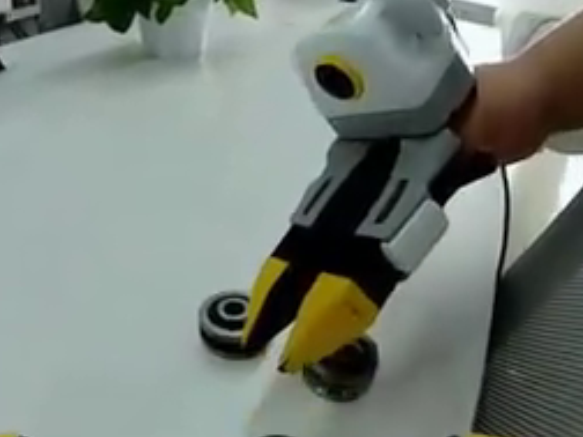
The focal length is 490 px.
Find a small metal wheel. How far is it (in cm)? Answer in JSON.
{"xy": [341, 380], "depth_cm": 25.1}
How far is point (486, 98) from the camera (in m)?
0.238
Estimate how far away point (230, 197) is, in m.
0.445
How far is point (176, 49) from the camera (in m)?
0.883
